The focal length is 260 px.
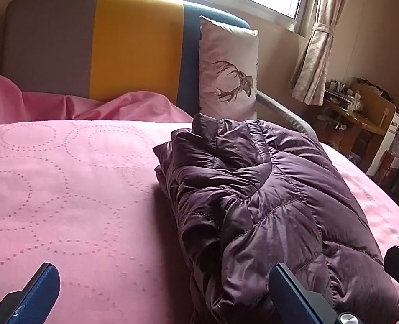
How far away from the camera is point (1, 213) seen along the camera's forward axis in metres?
0.22

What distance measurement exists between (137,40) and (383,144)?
195.3 centimetres

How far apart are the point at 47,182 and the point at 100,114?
62.0 centimetres

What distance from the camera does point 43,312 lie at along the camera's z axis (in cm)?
8.0

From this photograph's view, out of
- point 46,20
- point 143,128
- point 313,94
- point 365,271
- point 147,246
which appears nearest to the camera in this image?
point 365,271

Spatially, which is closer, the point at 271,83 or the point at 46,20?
the point at 46,20

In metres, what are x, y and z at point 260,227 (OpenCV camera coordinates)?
(0.039, 0.040, 0.153)

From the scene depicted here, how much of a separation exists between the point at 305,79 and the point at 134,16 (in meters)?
1.16

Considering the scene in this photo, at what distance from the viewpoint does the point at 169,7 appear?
3.131 feet

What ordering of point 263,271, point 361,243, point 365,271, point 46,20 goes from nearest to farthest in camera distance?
point 263,271, point 365,271, point 361,243, point 46,20

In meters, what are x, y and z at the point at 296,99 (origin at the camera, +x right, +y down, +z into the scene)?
(0.666, -0.439, 1.632)

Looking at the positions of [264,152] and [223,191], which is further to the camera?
[264,152]

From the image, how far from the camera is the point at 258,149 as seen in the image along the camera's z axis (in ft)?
0.83

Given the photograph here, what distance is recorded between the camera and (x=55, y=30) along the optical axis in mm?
777

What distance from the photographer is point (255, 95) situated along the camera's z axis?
1156 millimetres

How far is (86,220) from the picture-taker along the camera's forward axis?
9.88 inches

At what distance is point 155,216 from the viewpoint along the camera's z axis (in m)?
0.29

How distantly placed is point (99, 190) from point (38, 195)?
0.253 feet

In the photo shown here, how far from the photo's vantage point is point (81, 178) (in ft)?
1.01

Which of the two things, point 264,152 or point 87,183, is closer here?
point 264,152

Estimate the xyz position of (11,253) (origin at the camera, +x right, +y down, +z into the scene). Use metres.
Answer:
(-0.175, 0.082, 0.182)

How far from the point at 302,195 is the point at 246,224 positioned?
3.05 inches

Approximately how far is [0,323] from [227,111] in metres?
1.07
